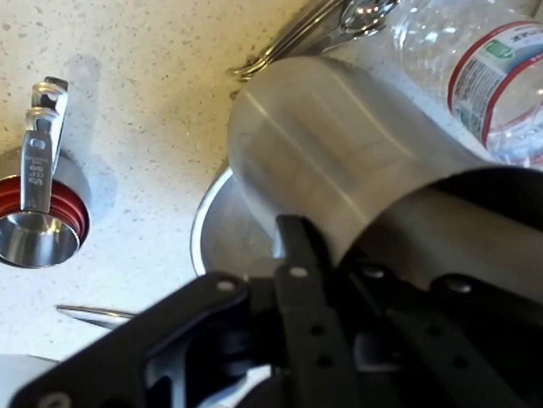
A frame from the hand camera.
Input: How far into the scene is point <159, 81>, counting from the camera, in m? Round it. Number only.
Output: 0.36
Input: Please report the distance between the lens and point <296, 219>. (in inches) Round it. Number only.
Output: 6
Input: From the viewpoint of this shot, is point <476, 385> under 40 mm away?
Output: no
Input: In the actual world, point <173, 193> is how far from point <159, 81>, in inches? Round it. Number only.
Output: 4
